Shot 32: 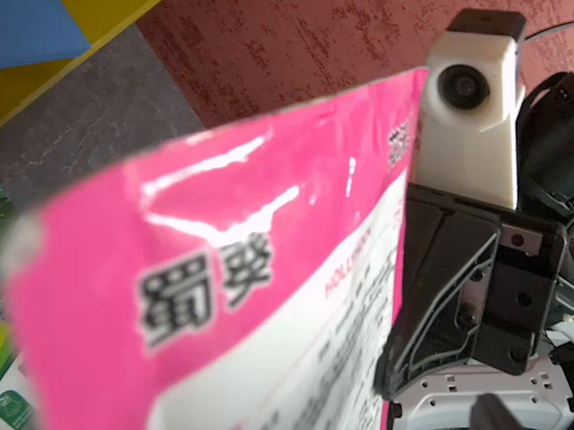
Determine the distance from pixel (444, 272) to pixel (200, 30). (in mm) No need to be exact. 586 mm
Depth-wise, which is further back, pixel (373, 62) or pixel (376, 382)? pixel (373, 62)
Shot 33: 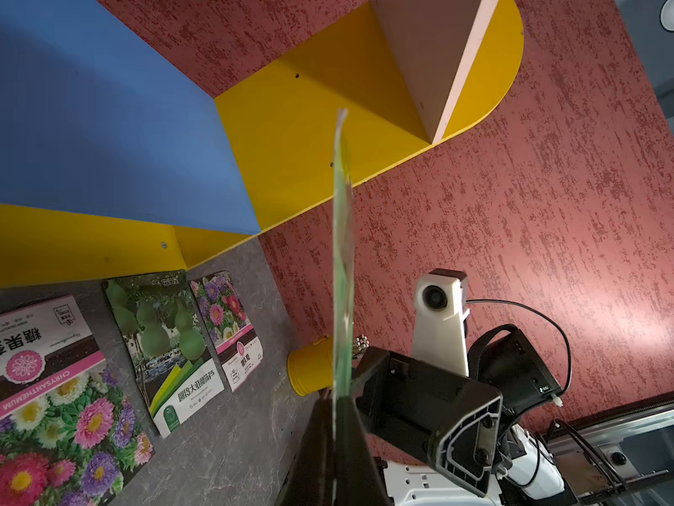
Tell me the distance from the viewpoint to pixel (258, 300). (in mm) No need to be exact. 608 mm
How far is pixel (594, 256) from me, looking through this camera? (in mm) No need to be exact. 655 mm
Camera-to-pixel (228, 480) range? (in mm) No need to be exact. 368 mm
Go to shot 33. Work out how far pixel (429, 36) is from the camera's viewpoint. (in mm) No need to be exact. 237 mm
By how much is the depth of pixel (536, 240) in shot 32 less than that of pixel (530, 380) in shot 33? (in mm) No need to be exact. 86 mm
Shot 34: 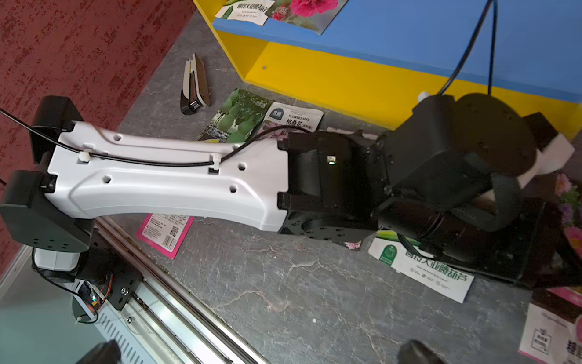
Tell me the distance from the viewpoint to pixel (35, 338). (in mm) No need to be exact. 533 mm
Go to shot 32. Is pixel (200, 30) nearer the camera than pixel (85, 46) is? no
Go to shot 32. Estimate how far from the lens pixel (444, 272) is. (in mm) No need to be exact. 157 mm
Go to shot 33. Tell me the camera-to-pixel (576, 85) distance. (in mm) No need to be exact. 636 mm
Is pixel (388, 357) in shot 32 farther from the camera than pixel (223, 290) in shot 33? no
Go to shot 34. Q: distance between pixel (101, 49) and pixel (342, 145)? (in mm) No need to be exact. 746 mm
